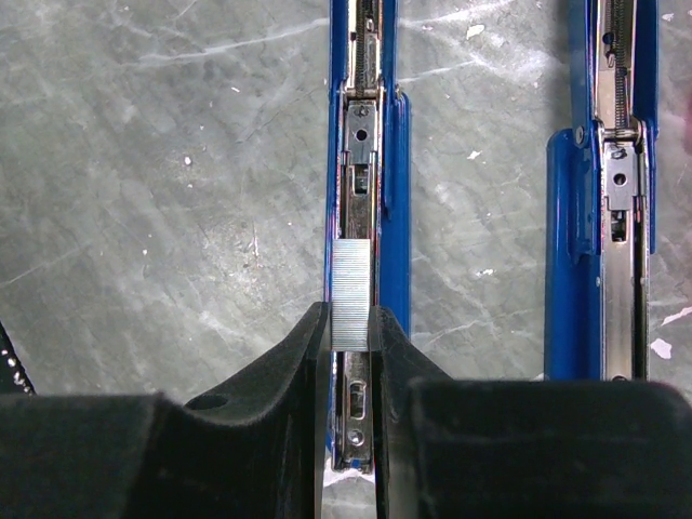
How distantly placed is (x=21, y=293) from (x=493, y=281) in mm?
212

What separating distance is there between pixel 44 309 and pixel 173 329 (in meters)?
0.064

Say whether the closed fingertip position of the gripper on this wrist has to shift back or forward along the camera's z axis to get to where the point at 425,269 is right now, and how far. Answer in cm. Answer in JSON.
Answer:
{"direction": "forward", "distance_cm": 4.0}

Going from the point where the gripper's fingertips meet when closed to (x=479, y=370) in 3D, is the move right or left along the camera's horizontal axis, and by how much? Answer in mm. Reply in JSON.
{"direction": "right", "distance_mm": 52}

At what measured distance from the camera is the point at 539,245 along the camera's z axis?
18.2cm

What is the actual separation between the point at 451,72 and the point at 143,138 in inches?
5.28

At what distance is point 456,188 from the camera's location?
0.610 ft

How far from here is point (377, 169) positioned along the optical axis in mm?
168

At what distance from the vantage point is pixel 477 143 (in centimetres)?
18.4

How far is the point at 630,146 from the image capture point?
0.495 feet

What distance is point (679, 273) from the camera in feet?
0.567

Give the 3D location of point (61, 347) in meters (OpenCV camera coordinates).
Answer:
(-0.130, 0.040, 0.221)

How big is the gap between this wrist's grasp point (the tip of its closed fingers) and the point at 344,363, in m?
0.020

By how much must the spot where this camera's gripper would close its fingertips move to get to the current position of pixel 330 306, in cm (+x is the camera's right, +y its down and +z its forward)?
(-0.7, -0.3, -0.2)

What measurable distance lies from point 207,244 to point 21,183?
9.4 cm

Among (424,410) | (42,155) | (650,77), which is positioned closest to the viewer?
(424,410)

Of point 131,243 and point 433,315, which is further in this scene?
point 131,243

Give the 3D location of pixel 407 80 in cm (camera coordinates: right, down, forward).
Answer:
(2.5, -7.2, 18.6)

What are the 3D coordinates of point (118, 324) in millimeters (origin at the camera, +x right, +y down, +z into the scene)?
(-101, 29, 215)

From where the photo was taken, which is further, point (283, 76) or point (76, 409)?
point (283, 76)

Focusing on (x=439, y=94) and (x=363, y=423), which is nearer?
(x=363, y=423)

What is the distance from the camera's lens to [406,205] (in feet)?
0.596

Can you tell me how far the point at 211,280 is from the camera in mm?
206

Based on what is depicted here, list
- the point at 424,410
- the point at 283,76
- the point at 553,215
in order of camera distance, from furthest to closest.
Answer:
1. the point at 283,76
2. the point at 553,215
3. the point at 424,410

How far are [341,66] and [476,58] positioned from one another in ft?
0.176

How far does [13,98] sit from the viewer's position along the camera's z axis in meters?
0.219

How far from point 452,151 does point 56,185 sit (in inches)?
6.92
